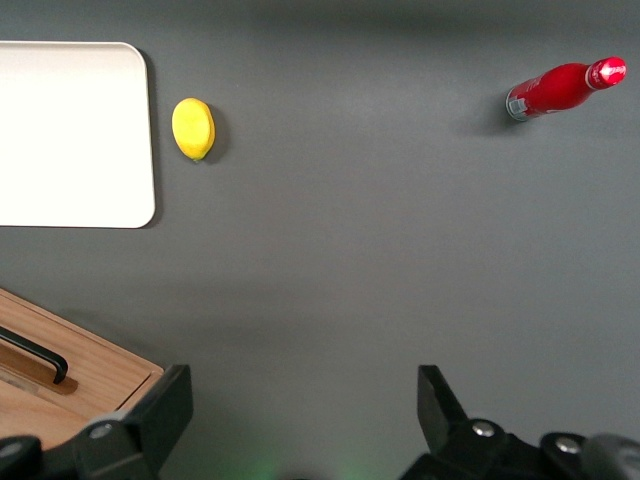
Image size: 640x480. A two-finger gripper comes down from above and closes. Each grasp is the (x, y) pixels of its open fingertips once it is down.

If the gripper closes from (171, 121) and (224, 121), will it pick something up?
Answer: Yes

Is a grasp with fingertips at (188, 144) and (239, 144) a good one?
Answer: No

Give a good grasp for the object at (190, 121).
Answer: [[198, 161], [201, 99]]

